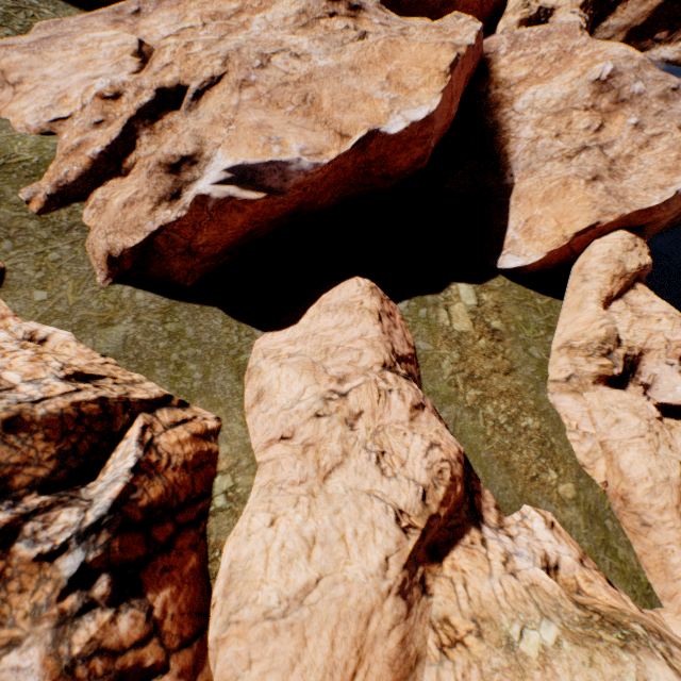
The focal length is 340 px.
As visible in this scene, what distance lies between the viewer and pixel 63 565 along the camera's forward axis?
368 inches

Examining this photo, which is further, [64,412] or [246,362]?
[246,362]

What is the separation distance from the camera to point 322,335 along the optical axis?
18.5 meters

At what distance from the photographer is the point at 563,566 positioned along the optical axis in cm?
1486

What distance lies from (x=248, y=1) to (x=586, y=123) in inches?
1381

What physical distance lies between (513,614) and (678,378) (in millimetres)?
18272

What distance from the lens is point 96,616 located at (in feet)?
30.6

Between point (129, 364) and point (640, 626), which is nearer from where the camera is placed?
point (640, 626)

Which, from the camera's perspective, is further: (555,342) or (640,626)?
(555,342)

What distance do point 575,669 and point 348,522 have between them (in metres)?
8.24

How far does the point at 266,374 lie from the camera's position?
56.5ft

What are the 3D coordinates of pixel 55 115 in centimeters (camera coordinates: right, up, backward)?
(-2023, 1600, -2420)

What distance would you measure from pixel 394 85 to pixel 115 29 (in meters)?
28.5

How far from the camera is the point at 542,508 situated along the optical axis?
17.1 metres

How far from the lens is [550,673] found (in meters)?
10.9

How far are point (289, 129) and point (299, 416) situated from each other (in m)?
18.1

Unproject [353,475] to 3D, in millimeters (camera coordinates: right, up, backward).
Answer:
(545, -5519, -13961)

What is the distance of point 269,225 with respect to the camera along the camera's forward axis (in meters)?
22.7

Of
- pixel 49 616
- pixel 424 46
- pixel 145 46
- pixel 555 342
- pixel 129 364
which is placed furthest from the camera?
pixel 145 46

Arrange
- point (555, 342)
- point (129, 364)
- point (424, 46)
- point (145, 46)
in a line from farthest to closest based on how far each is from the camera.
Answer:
point (145, 46) > point (424, 46) > point (555, 342) > point (129, 364)

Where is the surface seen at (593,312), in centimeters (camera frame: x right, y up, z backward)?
(1608, 179, -2167)

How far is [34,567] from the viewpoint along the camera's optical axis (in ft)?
29.9

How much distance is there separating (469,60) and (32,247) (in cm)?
3296
